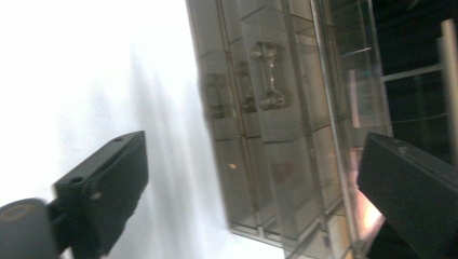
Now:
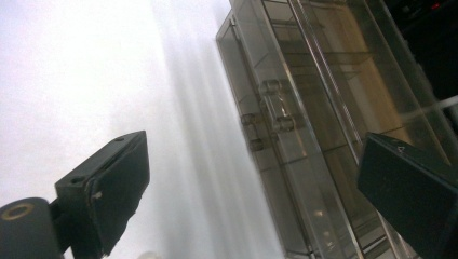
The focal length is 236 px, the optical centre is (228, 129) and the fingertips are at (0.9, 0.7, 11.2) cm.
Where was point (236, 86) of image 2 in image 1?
[199, 36]
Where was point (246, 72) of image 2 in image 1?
[218, 20]
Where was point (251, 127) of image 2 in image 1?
[213, 91]
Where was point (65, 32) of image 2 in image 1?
out of view
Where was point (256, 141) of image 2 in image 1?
[218, 108]
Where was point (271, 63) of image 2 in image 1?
[267, 20]
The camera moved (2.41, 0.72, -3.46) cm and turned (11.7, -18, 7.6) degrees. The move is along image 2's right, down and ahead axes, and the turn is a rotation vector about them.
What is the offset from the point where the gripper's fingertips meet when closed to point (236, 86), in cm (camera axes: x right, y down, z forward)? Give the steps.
Match in image 1: (199, 36)
Lens distortion: small
With the camera's turn undone = (199, 36) rotated by (-11.7, 18, -7.6) degrees = (265, 88)
Shift in x = 265 - 236 = 29 px
Pixels from centre = 265 - 228 = 37 px
Depth = (focal length × move right - pixels from centre × move ahead) / shift = (236 × 2.41 - 37 × (-3.46)) / 29 = (568.76 - (-128.02)) / 29 = 696.78 / 29 = 24.0 cm
Right of the camera = (x - centre x) × depth / focal length = (236 - 228) × 24.0 / 236 = 0.8 cm
Down from the camera = (y - centre y) × depth / focal length = (86 - 129) × 24.0 / 236 = -4.4 cm
Offset = (right, down, depth) - fingertips = (0.8, -4.4, 24.0) - (0.9, 0.7, 11.2) = (-0.1, -5.1, 12.8) cm
If I closed now, would that point be between the fingertips? no
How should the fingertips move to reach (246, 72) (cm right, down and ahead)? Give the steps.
Match in image 1: (218, 20)
Lens distortion: small
With the camera's turn undone = (218, 20) rotated by (-11.7, 18, -7.6) degrees = (281, 70)
Shift in x = 281 - 246 = 35 px
Pixels from centre = 281 - 228 = 53 px
Depth = (focal length × move right - pixels from centre × move ahead) / shift = (236 × 2.41 - 53 × (-3.46)) / 35 = (568.76 - (-183.38)) / 35 = 752.14 / 35 = 21.5 cm
Right of the camera = (x - centre x) × depth / focal length = (246 - 228) × 21.5 / 236 = 1.6 cm
Down from the camera = (y - centre y) × depth / focal length = (72 - 129) × 21.5 / 236 = -5.2 cm
Offset = (right, down, depth) - fingertips = (1.6, -5.2, 21.5) - (0.9, 0.7, 11.2) = (0.7, -5.9, 10.3) cm
If I closed now, would that point be between the fingertips? no
